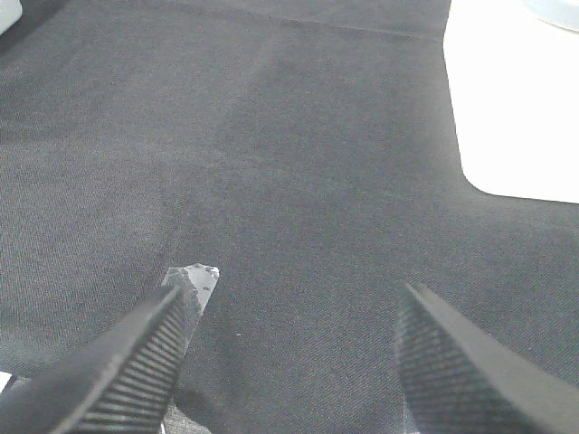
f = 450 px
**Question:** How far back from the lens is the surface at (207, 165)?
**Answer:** 47.1 centimetres

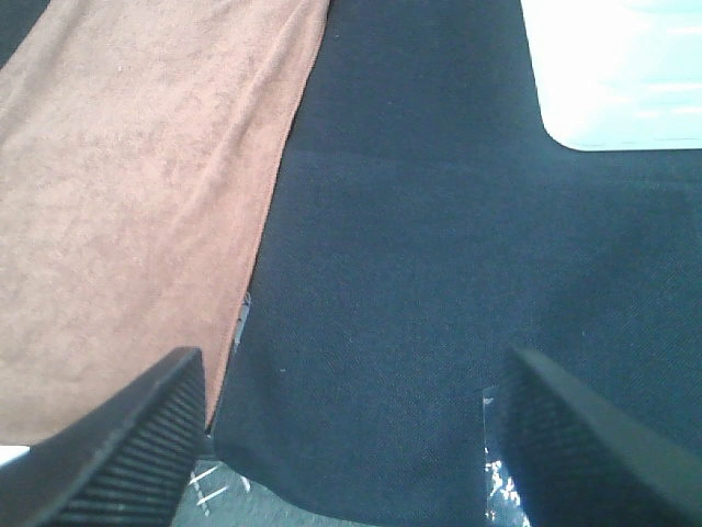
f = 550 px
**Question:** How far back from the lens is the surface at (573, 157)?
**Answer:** 43.9 centimetres

